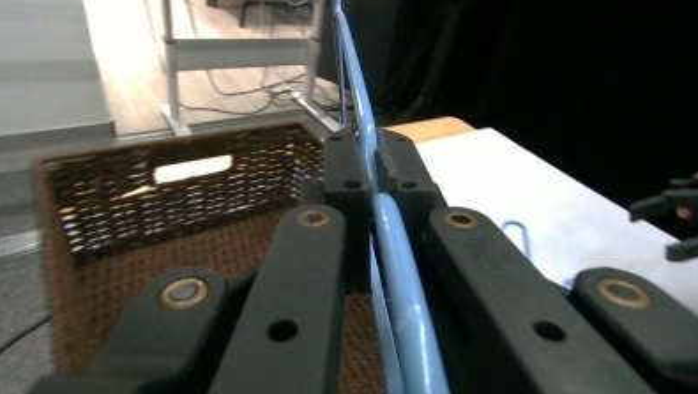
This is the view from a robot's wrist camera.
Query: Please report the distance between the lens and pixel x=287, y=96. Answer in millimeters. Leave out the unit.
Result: 2370
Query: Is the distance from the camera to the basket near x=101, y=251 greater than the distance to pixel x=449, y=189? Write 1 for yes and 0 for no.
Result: 0
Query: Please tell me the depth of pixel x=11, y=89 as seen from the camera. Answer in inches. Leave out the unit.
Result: 52.2
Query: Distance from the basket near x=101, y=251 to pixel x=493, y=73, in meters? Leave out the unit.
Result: 1.454
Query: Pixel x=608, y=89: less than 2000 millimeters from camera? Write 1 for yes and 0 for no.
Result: 1
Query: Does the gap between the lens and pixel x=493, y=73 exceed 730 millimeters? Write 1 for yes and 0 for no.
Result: 1
